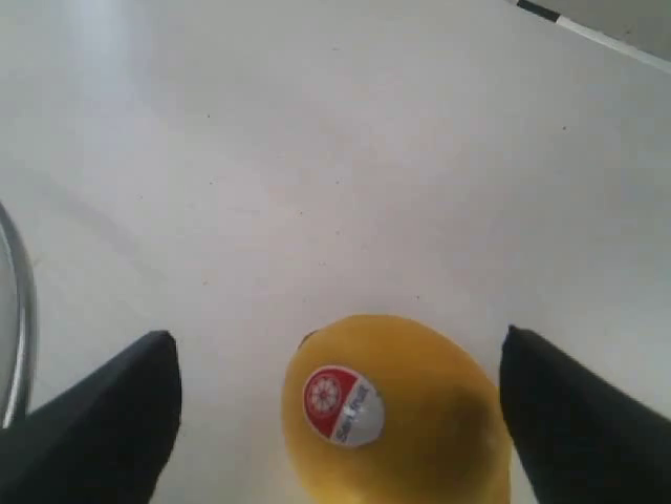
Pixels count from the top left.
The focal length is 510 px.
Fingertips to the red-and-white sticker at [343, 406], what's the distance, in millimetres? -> around 11 mm
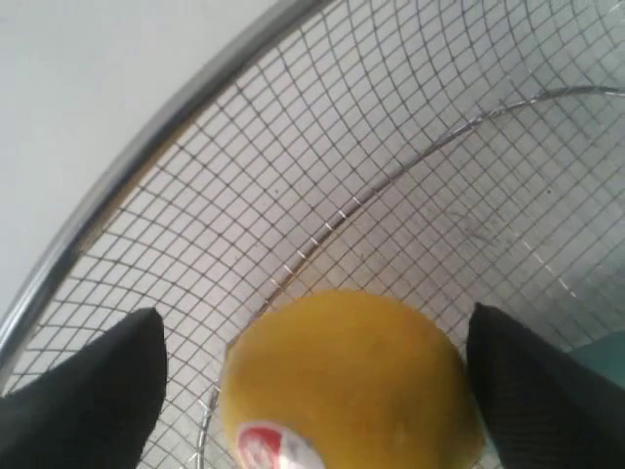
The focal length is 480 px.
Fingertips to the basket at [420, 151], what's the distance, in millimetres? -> around 84 mm
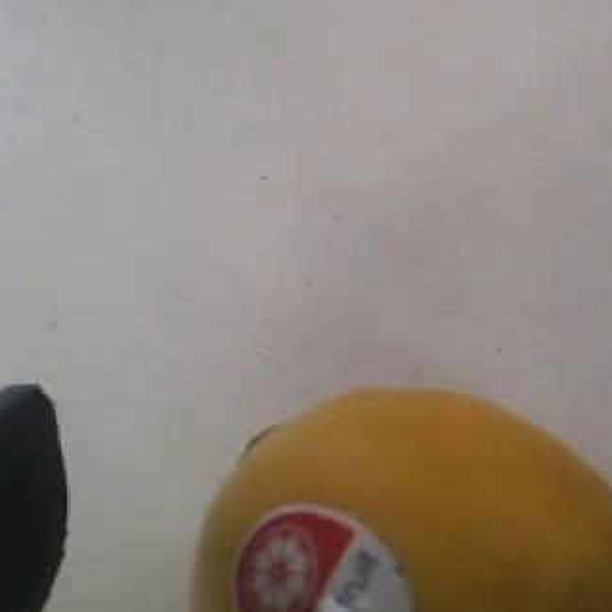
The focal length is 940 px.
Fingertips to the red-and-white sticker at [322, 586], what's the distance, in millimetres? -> around 24 mm
